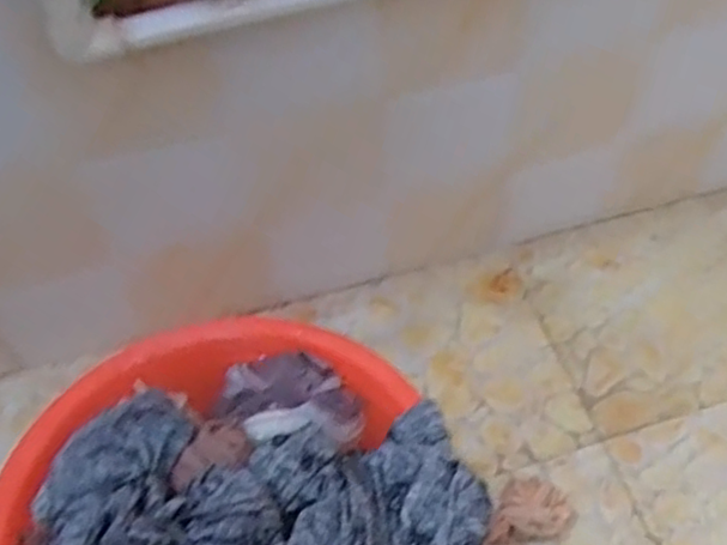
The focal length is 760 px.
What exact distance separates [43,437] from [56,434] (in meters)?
0.011

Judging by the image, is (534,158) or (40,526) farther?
(534,158)

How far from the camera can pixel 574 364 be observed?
0.866 m

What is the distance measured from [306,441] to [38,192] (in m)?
0.327

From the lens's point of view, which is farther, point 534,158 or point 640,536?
point 534,158

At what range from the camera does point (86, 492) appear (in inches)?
24.72

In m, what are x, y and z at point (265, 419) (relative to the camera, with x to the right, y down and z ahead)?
(-0.090, 0.140, 0.726)

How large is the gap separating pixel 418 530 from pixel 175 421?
0.761ft

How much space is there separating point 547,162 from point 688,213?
0.761 feet

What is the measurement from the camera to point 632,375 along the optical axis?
2.791ft

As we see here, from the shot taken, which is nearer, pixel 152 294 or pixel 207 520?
pixel 207 520

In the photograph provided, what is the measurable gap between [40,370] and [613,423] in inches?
25.22

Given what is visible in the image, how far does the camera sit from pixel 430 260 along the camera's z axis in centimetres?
97.6

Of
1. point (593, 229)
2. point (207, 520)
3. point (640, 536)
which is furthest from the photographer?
point (593, 229)

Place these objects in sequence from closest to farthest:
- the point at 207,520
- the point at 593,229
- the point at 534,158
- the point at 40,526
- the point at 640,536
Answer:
the point at 207,520 → the point at 40,526 → the point at 640,536 → the point at 534,158 → the point at 593,229

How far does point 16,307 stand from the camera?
0.820 m

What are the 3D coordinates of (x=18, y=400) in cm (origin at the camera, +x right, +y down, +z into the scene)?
(-36.8, 14.0, 85.7)

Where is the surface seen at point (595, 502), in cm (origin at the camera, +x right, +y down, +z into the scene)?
(24.2, 23.9, 76.1)

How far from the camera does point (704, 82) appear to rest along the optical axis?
0.858 metres

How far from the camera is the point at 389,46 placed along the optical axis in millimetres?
726

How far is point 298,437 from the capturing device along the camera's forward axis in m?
0.679

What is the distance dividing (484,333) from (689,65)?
386 millimetres

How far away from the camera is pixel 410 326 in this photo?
0.910 m
